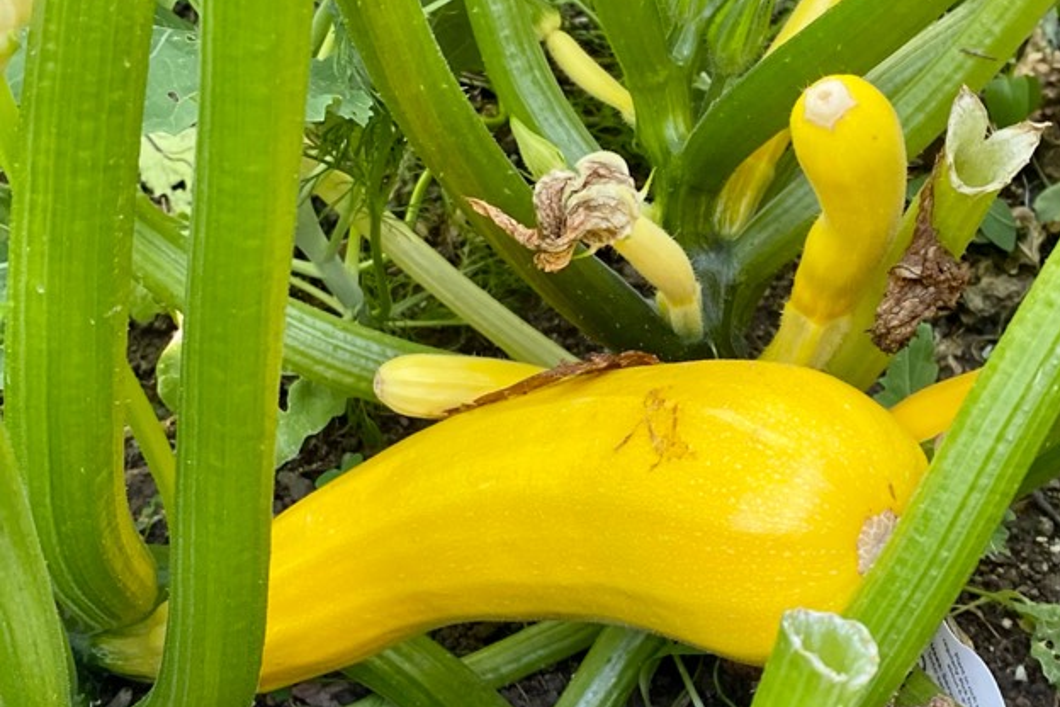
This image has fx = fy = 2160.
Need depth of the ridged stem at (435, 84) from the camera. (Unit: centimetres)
67.4 centimetres
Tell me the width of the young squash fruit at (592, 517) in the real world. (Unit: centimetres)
7.2 centimetres
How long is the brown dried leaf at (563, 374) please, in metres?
0.067 metres
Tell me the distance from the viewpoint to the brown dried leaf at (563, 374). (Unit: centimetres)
68.0 centimetres
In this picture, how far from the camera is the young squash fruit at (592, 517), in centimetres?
63.7 centimetres
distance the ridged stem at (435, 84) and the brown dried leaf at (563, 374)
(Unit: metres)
0.099 metres
